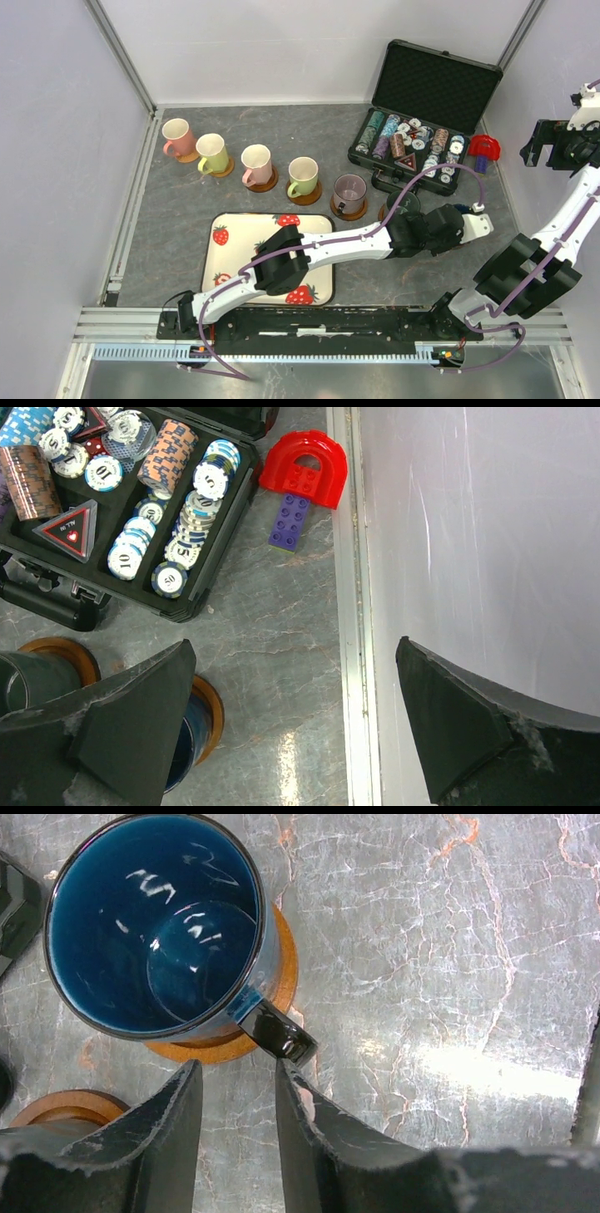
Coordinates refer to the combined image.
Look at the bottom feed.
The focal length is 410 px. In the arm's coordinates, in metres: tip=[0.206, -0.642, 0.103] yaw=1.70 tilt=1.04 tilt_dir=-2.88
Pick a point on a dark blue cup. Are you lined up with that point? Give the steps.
Dark blue cup: at (156, 922)
Where the gripper would land if lowered vertically: (272, 1071)
Gap right in the image ≈ -0.051 m
Gap up in the image ≈ 0.074 m
Image right, in the arm's axes = (cos(yaw), sin(yaw)) = (cos(1.70), sin(1.70)) = (-0.129, 0.992)
Image up, in the arm's axes = (-sin(yaw), cos(yaw)) = (-0.992, -0.129)
Move = gap right × image right + gap up × image up = -0.051 × (-0.129, 0.992) + 0.074 × (-0.992, -0.129) = (-0.067, -0.060) m
Target = tip + move = (0.206, -0.642) + (-0.067, -0.060) = (0.139, -0.702) m
Length of the move = √((-0.067)² + (-0.060)²) = 0.090 m
Lined up (within 0.02 m)? 0.090 ≥ 0.02, so no
